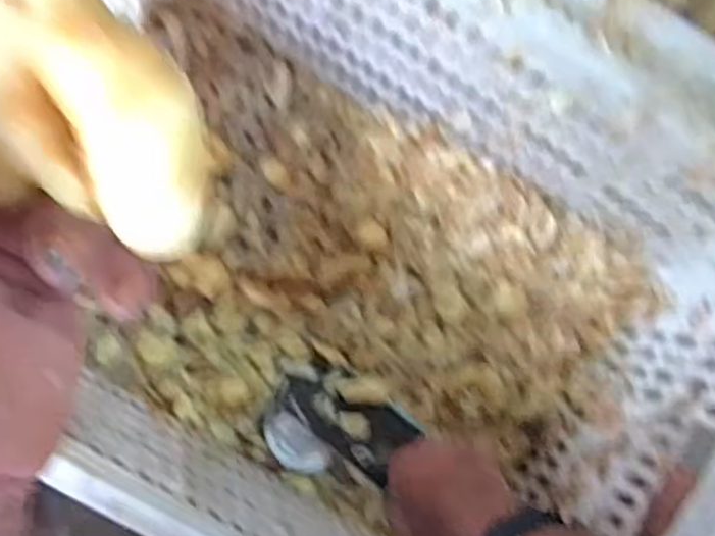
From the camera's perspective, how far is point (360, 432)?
0.72 metres

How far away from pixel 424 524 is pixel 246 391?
0.639ft

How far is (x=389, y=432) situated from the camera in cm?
72.2

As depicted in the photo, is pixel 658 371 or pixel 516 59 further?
pixel 658 371

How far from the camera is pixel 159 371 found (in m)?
0.69

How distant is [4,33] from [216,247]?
53.2 cm

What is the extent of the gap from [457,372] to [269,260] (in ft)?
0.63

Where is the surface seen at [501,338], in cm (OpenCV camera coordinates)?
(12.5, 6.5, 72.7)

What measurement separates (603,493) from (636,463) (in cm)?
3.5

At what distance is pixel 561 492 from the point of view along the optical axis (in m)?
0.66

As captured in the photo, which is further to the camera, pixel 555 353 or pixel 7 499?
pixel 555 353

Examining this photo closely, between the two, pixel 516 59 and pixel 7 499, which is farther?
pixel 516 59

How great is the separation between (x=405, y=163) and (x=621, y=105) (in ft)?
0.81

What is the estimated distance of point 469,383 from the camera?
72.6 cm

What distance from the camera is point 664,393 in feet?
2.04

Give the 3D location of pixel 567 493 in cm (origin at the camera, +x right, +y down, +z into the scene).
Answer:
(16.6, 18.2, 65.3)

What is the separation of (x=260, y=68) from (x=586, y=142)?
0.29 m

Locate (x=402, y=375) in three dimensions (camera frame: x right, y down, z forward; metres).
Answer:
(0.038, 0.097, 0.721)

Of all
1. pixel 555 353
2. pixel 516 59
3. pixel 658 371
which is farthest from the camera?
pixel 555 353

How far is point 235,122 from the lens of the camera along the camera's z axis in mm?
710

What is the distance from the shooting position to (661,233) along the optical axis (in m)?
0.64

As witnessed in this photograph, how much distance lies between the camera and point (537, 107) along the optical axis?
57.1 cm

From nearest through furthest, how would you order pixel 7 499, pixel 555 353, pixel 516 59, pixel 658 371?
pixel 7 499 → pixel 516 59 → pixel 658 371 → pixel 555 353
